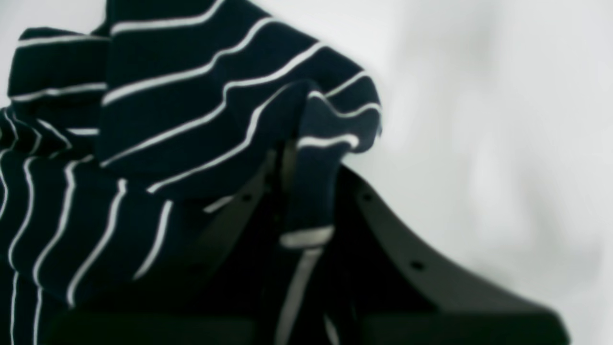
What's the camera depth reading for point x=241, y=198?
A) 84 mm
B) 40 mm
A

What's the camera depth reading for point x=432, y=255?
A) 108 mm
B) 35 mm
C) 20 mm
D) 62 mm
D

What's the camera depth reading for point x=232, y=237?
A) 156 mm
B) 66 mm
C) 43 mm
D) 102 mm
B

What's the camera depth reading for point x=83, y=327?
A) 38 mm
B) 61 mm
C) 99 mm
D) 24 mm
A

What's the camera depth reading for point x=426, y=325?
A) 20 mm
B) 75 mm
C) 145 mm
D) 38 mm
D

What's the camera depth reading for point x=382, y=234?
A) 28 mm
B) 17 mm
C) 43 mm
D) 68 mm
D

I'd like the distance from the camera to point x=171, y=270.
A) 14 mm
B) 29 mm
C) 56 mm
C

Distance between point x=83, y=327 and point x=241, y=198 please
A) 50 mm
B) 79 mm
A

